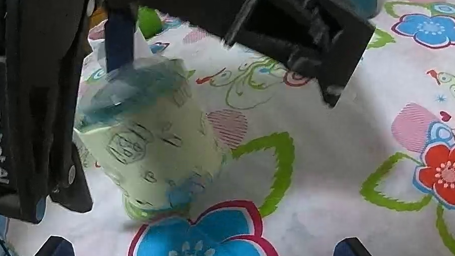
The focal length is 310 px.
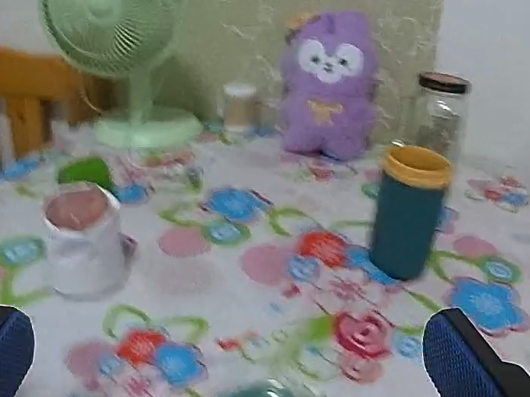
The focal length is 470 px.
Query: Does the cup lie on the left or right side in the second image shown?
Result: Right.
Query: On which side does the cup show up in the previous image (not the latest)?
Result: Left.
